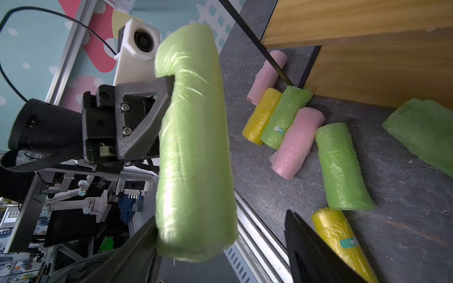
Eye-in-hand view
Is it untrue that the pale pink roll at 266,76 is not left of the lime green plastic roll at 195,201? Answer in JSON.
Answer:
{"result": "no"}
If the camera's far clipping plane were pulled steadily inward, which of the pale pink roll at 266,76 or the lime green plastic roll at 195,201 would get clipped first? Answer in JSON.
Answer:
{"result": "the pale pink roll"}
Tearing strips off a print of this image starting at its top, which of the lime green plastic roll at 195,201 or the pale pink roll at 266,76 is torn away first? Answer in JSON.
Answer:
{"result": "the pale pink roll"}
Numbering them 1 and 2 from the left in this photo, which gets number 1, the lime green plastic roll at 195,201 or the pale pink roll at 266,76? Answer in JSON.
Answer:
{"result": "the lime green plastic roll"}
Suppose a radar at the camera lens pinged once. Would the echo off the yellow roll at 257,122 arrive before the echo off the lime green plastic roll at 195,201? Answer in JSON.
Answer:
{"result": "no"}
